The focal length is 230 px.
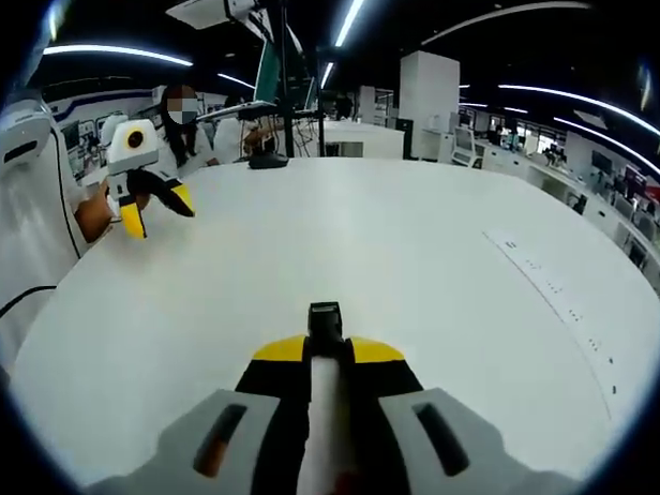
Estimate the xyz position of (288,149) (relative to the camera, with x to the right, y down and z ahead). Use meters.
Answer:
(-0.179, -0.424, 0.901)

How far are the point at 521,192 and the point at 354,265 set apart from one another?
58.2 centimetres

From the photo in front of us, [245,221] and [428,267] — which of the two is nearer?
[428,267]

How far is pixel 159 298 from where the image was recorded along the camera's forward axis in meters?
0.15

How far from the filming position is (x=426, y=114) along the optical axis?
3.67 m

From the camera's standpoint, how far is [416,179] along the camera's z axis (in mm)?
435

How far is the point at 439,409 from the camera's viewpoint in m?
0.05

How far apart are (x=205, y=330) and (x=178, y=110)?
1.22m

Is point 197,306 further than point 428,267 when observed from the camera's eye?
No

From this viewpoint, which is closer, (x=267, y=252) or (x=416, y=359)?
(x=416, y=359)

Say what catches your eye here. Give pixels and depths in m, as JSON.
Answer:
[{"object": "white table", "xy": [438, 255], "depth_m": 0.207}]

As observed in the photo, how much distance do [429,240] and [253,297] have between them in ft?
0.61

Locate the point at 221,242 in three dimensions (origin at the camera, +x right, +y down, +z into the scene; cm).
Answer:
(-12.0, -0.5, 23.0)

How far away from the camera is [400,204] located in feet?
1.04

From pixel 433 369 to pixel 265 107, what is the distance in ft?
3.02

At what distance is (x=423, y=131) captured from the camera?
3.82m

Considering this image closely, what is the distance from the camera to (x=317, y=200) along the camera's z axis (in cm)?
32.4

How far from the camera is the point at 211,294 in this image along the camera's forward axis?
16.4 cm
